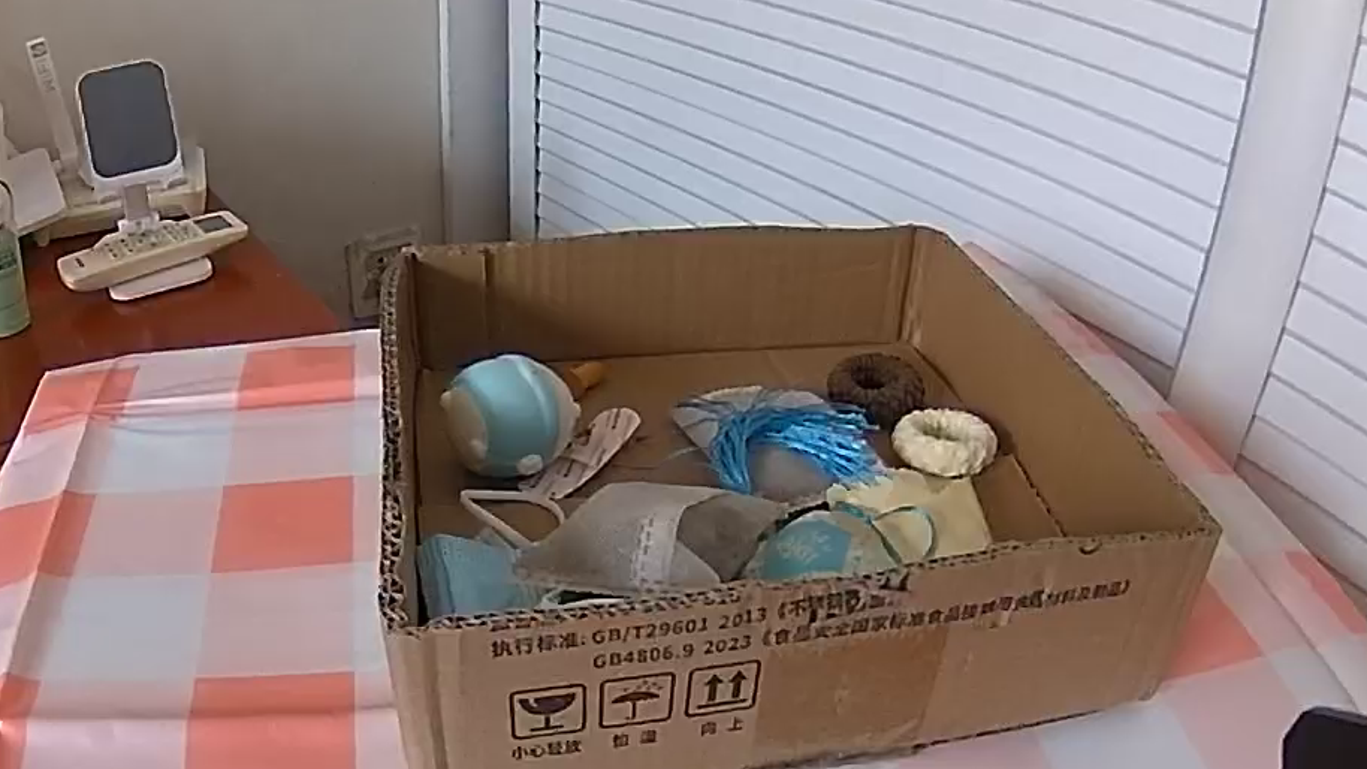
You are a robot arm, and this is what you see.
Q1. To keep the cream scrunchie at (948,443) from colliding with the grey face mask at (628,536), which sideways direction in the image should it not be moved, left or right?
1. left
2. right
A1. 1.

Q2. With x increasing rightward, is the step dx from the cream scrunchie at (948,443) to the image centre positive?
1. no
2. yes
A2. 1.

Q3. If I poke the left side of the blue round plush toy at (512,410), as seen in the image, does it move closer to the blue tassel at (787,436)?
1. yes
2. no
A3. 1.

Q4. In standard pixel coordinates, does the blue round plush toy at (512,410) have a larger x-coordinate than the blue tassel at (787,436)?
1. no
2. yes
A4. 1.

